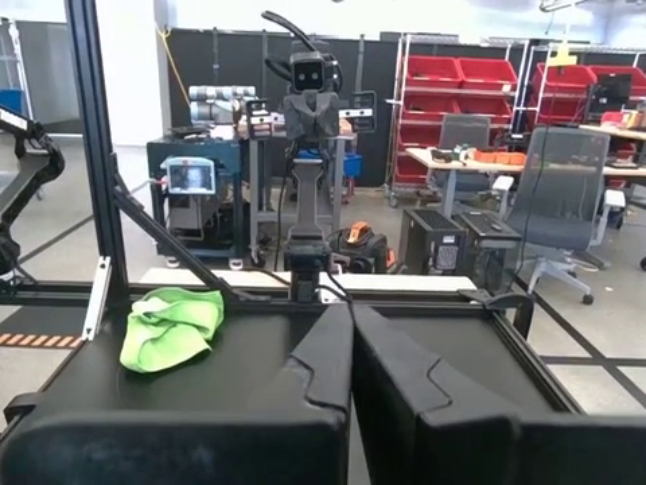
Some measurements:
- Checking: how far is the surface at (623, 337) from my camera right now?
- 222.2 cm
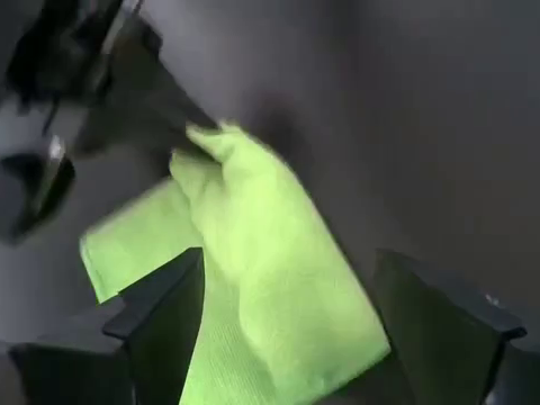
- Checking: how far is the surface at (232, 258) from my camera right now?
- 19.3 cm
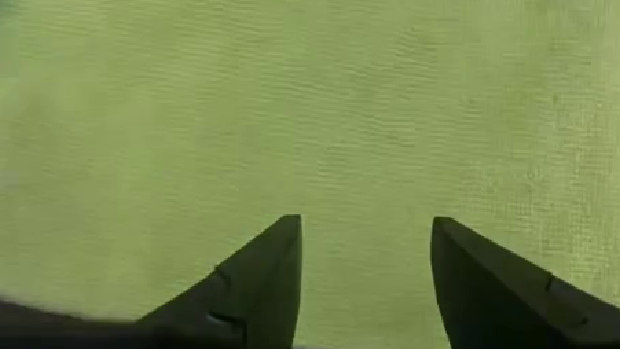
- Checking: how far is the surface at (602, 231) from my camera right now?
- 14.4 cm
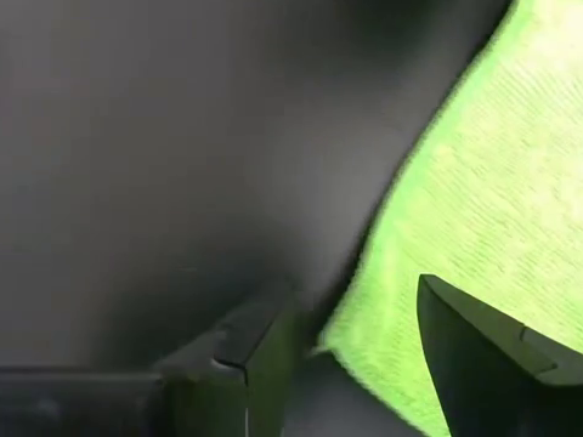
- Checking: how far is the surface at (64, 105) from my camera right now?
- 13.6 cm
